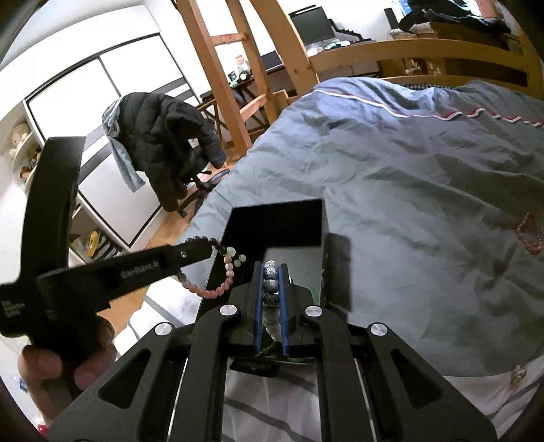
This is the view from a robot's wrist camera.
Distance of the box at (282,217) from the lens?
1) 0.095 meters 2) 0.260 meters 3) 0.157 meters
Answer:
2
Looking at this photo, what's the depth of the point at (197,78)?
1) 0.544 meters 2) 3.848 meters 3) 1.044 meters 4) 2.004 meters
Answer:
4
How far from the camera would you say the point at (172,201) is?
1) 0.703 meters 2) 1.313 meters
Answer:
2
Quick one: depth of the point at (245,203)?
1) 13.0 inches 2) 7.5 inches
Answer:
1
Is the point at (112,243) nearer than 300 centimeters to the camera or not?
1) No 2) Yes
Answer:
2
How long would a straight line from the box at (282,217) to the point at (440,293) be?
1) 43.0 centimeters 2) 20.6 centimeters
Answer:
2
